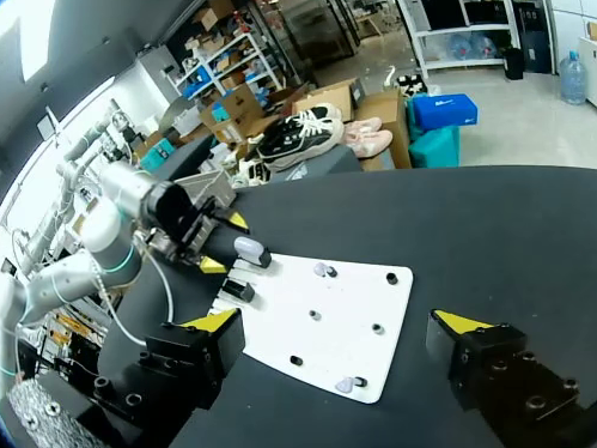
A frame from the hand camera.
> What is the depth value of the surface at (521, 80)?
approximately 148.3 cm
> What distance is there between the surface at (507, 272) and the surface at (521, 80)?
approximately 280.0 cm
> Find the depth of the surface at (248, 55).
approximately 307.9 cm
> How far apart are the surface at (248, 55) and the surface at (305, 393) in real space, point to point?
approximately 396.5 cm
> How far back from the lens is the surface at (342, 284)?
approximately 30.2 cm
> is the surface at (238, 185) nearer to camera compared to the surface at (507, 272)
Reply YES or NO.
NO
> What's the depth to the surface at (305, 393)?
approximately 23.8 cm
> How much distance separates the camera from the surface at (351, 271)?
approximately 30.9 cm
